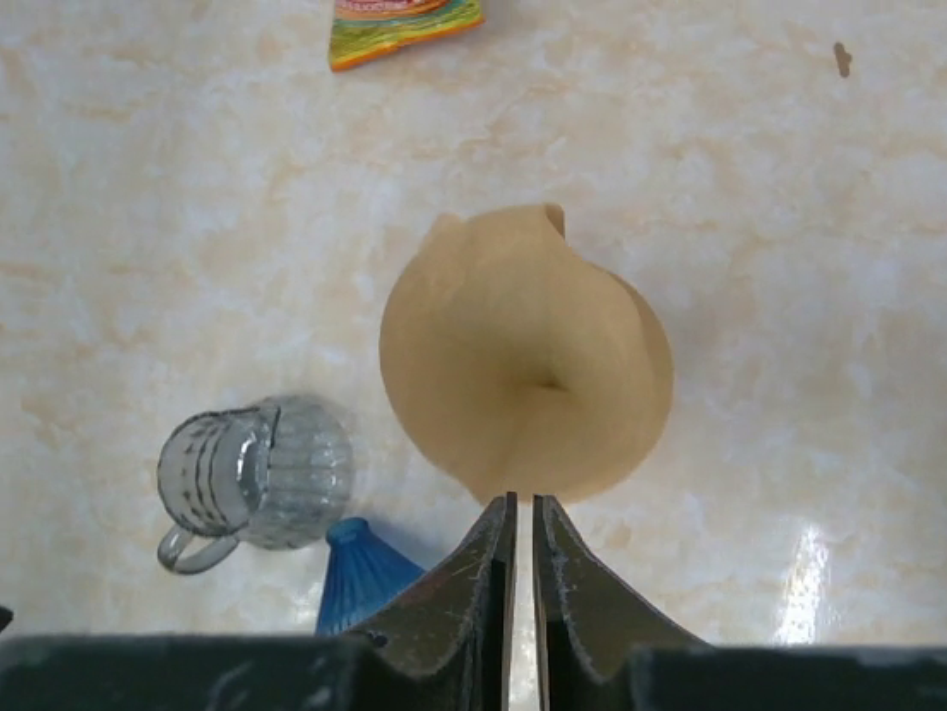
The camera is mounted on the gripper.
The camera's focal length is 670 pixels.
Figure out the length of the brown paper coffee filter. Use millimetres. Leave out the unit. 136
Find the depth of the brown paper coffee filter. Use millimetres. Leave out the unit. 324
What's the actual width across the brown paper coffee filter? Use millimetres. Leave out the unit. 96
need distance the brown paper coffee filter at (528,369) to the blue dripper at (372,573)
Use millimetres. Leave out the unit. 184
